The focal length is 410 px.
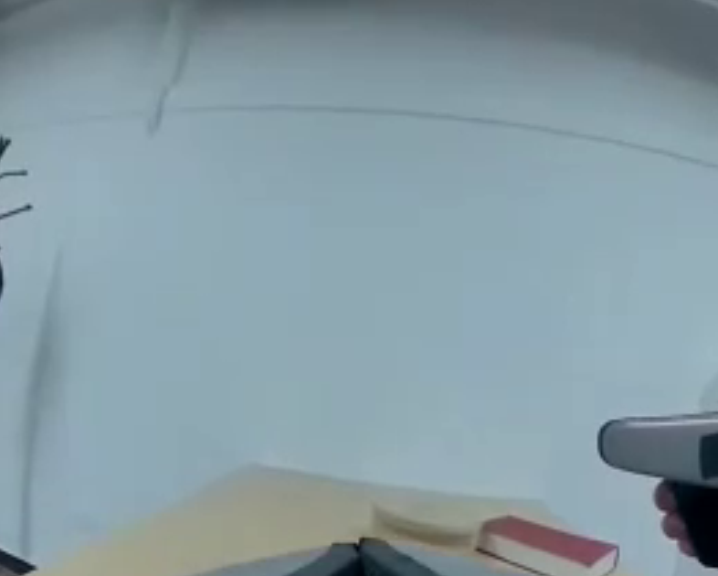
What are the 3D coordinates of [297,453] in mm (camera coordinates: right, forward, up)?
(-206, 1307, -557)

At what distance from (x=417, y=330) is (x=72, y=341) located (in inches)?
53.64

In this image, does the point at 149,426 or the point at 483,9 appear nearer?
the point at 149,426

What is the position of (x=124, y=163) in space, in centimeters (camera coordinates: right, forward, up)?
(-100.2, 162.7, 56.0)

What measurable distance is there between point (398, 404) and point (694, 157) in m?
1.601

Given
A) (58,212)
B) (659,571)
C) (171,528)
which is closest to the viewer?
(171,528)

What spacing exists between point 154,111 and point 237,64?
415mm

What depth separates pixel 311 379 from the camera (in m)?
1.362

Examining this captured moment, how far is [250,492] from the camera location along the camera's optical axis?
978 millimetres

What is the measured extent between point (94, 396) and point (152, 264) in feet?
1.862

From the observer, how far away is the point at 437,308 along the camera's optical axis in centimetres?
139.0

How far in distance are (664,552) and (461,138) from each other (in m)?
1.713

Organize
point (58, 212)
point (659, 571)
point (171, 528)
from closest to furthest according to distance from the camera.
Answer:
point (171, 528)
point (659, 571)
point (58, 212)

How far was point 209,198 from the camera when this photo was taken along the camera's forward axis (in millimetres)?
1549

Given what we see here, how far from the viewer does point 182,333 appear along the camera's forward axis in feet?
4.698

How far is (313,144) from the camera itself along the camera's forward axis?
5.151ft

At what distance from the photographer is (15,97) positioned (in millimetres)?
1807

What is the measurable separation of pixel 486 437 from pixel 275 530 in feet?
2.618

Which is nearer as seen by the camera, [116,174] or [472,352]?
[472,352]

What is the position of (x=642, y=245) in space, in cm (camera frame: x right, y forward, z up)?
(105.6, 139.4, 17.9)

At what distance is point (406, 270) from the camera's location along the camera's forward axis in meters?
1.429

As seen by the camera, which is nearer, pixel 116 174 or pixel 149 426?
pixel 149 426

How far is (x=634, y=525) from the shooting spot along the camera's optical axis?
3.805ft
